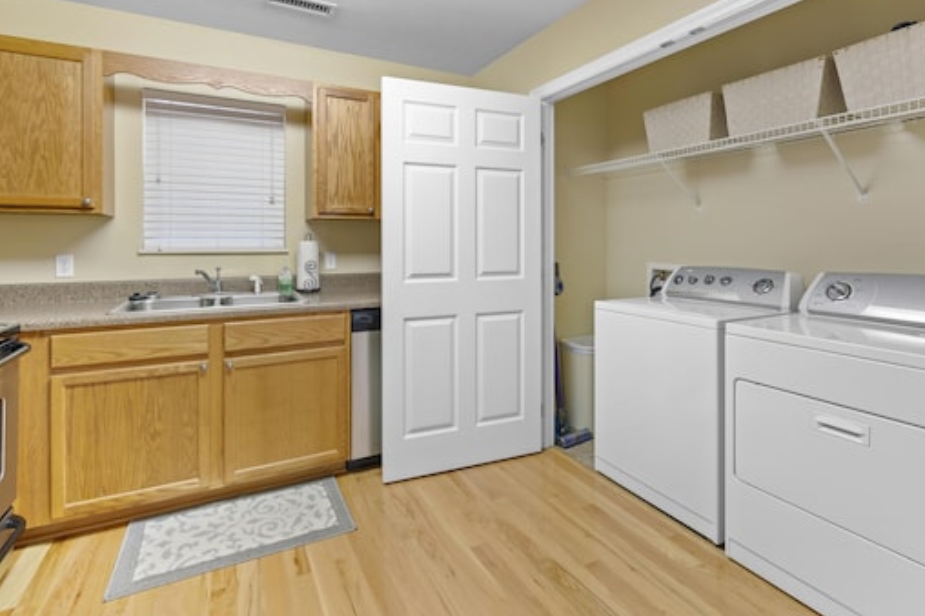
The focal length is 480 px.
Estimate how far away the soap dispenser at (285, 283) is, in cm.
281.6
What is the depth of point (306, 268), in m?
2.85
